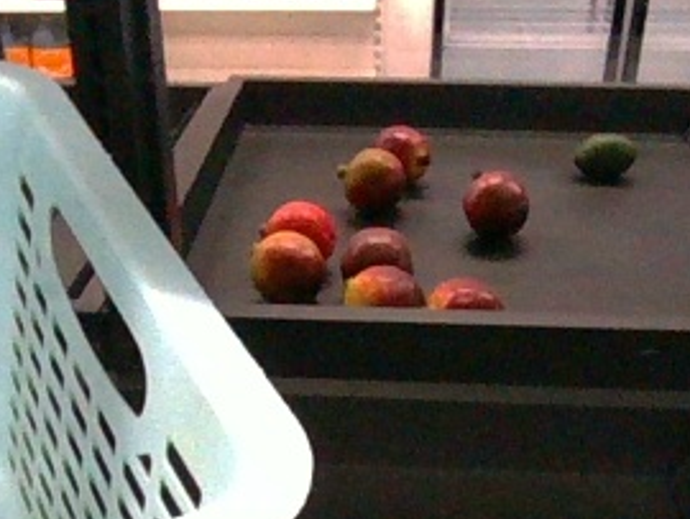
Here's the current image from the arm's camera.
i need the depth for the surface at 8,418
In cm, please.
I'd say 45.4 cm.
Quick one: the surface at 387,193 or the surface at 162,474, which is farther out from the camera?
The surface at 387,193 is farther.
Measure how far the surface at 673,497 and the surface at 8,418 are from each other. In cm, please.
Roughly 54.0 cm.
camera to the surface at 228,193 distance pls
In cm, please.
Estimated at 133.2 cm.
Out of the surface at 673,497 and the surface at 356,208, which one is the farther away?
The surface at 356,208 is further.
